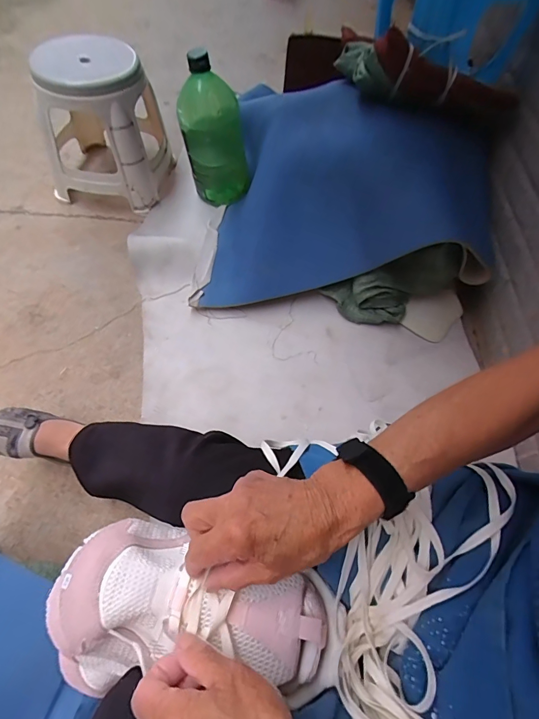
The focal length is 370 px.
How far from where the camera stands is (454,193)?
3.214 ft

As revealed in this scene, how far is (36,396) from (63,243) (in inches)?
18.64

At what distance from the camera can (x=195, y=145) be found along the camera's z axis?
3.337 feet

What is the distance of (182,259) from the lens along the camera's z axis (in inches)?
38.68

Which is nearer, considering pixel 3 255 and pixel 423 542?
pixel 423 542

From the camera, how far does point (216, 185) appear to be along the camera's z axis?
112.2 centimetres

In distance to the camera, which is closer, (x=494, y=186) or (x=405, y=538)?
(x=405, y=538)

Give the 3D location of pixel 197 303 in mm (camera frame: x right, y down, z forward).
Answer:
(-177, -138, 918)

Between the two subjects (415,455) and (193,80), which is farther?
(193,80)

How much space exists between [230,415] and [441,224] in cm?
79.1

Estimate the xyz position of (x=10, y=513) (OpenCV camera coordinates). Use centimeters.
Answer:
(-46.7, 27.7, 67.5)

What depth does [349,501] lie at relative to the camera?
10.62 inches

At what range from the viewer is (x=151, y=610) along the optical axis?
28.8cm

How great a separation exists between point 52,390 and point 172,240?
1.574 feet

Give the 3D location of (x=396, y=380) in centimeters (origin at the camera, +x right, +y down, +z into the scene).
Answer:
(29.6, 4.9, 87.2)

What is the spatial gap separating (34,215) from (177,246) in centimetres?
46.3

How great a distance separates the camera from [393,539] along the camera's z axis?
333 millimetres

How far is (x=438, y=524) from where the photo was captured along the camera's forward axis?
1.083 feet

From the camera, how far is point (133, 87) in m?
0.949

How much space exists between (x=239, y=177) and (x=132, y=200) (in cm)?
32.5

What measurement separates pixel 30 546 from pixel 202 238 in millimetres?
796

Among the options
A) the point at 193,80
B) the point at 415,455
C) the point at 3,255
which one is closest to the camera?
the point at 415,455

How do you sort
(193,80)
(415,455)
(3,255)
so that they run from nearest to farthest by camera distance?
(415,455) < (193,80) < (3,255)
